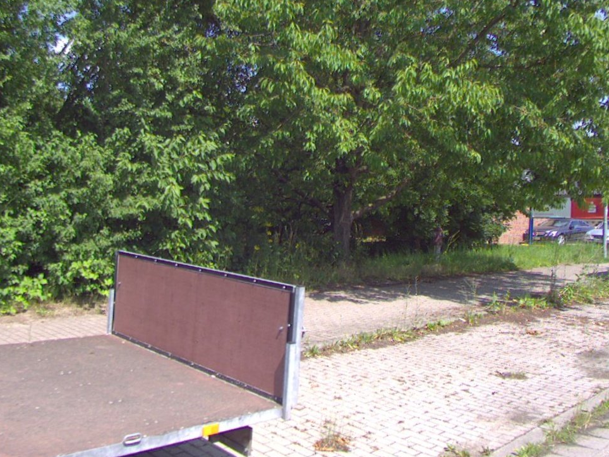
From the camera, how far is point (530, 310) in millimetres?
10444

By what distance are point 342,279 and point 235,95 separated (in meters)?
3.88

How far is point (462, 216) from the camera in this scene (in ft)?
88.2

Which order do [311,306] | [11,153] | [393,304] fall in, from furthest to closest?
[393,304], [311,306], [11,153]

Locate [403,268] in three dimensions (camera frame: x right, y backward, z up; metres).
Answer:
(2.15, -14.30, -0.86)

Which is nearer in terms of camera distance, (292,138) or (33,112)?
(33,112)

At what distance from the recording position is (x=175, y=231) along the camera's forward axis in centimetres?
875

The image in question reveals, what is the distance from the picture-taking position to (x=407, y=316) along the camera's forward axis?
850cm

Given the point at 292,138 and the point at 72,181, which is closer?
the point at 72,181

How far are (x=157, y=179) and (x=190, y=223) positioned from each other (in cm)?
73

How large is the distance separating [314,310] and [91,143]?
392 cm

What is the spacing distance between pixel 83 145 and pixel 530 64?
24.2ft

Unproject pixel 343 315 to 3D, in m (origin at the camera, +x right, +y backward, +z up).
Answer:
(0.50, -8.55, -1.11)

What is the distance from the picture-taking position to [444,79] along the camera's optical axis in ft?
27.7

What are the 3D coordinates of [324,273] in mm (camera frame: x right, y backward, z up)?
(335, -11763, -791)

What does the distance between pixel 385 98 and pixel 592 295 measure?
575 centimetres

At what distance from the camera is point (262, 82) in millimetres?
8597

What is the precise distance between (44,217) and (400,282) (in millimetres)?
7309

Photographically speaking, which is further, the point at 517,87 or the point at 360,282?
the point at 360,282

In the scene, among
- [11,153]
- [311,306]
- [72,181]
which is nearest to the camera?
[11,153]

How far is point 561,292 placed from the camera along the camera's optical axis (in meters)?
11.9

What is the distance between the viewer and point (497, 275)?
14.9m

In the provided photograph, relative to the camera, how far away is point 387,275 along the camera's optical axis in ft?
43.1
